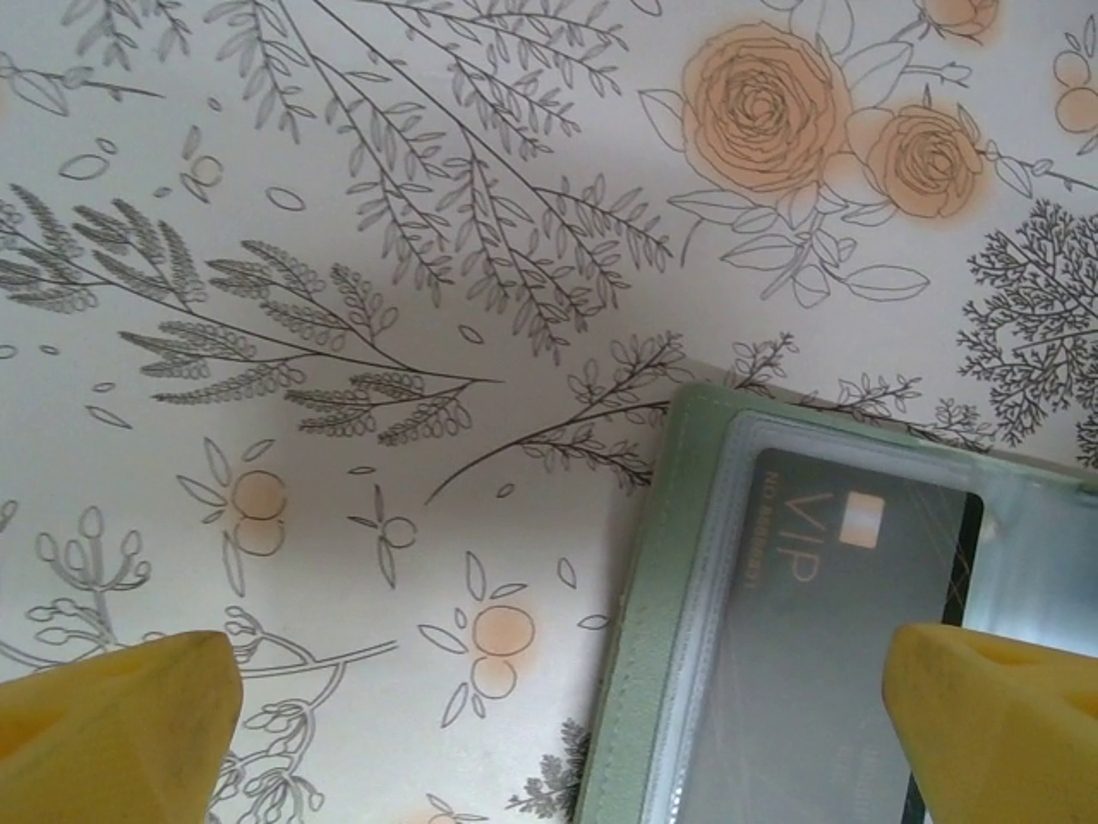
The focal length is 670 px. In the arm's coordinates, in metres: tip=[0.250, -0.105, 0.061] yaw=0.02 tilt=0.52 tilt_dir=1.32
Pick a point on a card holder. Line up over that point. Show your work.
Card holder: at (639, 672)
Going straight down, the gripper lands at: (530, 585)
Error right in the image ≈ 0.023 m
Error up in the image ≈ -0.018 m
Image right, in the arm's axes = (cos(yaw), sin(yaw)) = (cos(0.02), sin(0.02)) = (1.000, 0.020)
Image up, in the arm's axes = (-sin(yaw), cos(yaw)) = (-0.020, 1.000)
Move = error right × image right + error up × image up = 0.023 × (1.000, 0.020) + (-0.018) × (-0.020, 1.000) = (0.023, -0.018) m
Target = tip + move = (0.250, -0.105) + (0.023, -0.018) = (0.273, -0.123) m
Length of the move = √(0.023² + (-0.018)²) = 0.029 m
Lined up before the move (within 0.02 m)? 0.029 ≥ 0.02, so no
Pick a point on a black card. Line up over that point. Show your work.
Black card: at (832, 601)
Going straight down, the gripper lands at: (530, 585)
Error right in the image ≈ 0.063 m
Error up in the image ≈ -0.004 m
Image right, in the arm's axes = (cos(yaw), sin(yaw)) = (cos(0.02), sin(0.02)) = (1.000, 0.020)
Image up, in the arm's axes = (-sin(yaw), cos(yaw)) = (-0.020, 1.000)
Move = error right × image right + error up × image up = 0.063 × (1.000, 0.020) + (-0.004) × (-0.020, 1.000) = (0.063, -0.003) m
Target = tip + move = (0.250, -0.105) + (0.063, -0.003) = (0.313, -0.108) m
Length of the move = √(0.063² + (-0.003)²) = 0.063 m
Lined up before the move (within 0.02 m)? 0.063 ≥ 0.02, so no
